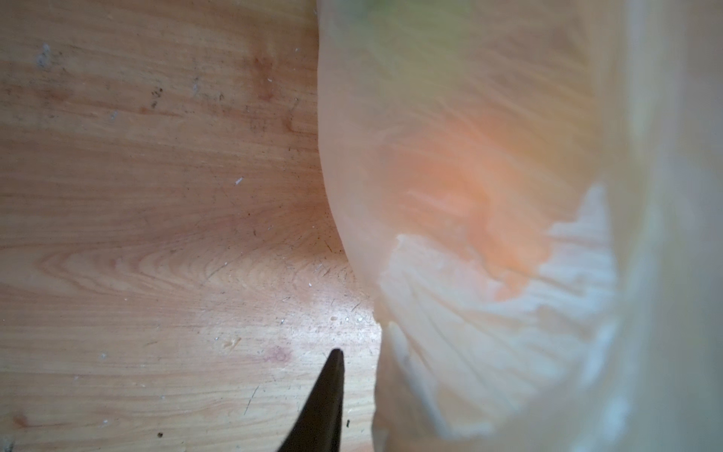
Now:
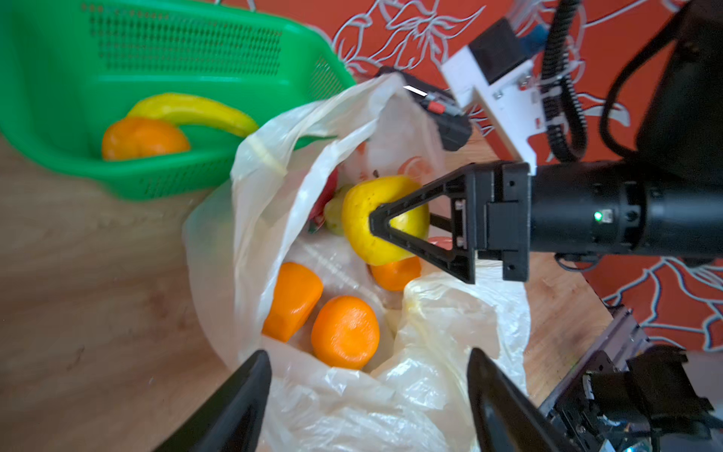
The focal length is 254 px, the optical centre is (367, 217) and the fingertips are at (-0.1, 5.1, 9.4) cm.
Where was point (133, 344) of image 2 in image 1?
[223, 120]
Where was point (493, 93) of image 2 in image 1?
out of view
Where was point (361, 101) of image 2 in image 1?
out of view
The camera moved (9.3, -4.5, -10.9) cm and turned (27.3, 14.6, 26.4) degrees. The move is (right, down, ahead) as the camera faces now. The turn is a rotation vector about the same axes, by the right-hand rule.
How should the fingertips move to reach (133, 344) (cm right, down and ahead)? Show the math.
Same point in image 1: (223, 120)
Lens distortion: small
Without the rotation = (223, 120) rotated by (-27.3, -14.6, -26.4) degrees = (116, 342)
Shift in x = 116 - 133 = -17 px
Pixels from centre = 116 - 367 = -251 px
Depth = (focal length * move right - pixels from centre * move ahead) / shift = (254 * 9.3 - (-251) * (-10.9)) / (-17) = (2362.2 - 2735.9) / (-17) = -373.7 / (-17) = 22.0 cm
Right of the camera: about -20.3 cm
Down from the camera: about 10.3 cm
Offset = (right, down, depth) - fingertips = (-20.3, 10.3, 22.0) - (-0.1, 5.1, 9.4) = (-20.2, 5.2, 12.6) cm
Between the fingers? no
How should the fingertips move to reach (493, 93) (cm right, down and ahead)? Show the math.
Same point in image 1: out of view, so can't triangulate
Estimated depth: about 16.0 cm
Right of the camera: about 7.9 cm
Down from the camera: about -7.3 cm
Offset = (right, down, depth) - fingertips = (7.9, -7.3, 16.0) - (-0.1, 5.1, 9.4) = (8.0, -12.4, 6.6) cm
Between the fingers? no
